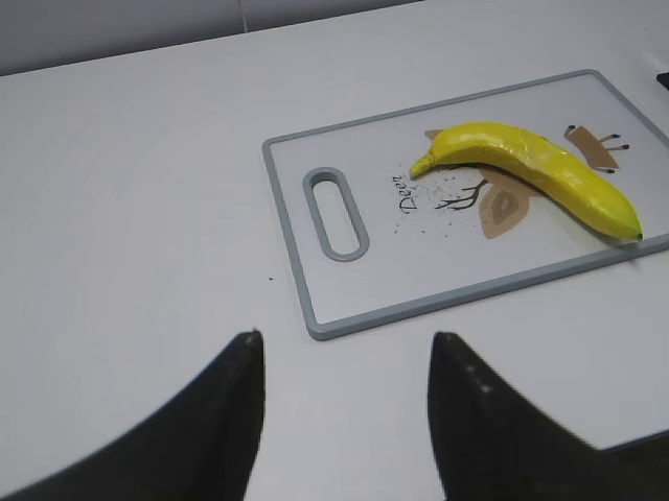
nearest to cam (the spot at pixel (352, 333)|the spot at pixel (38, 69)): The spot at pixel (352, 333).
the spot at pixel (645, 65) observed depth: 554 mm.
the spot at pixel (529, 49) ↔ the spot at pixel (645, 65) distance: 120 mm.
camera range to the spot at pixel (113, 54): 648 mm.
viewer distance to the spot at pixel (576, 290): 390 mm.
